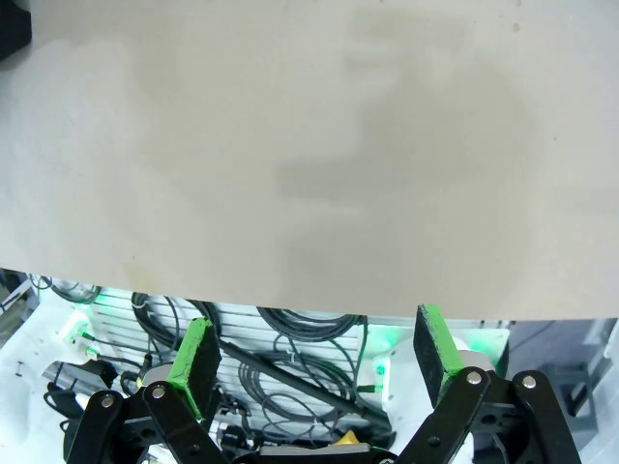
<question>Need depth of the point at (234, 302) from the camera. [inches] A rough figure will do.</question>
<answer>14in.</answer>
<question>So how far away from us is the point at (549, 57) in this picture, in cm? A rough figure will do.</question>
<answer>Approximately 18cm.</answer>
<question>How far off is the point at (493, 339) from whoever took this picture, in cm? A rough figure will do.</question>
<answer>Close to 49cm.</answer>
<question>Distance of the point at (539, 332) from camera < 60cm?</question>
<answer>No</answer>
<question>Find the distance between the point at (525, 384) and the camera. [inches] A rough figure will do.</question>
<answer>I'd say 3in.</answer>
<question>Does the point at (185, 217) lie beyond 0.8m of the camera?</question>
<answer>No</answer>
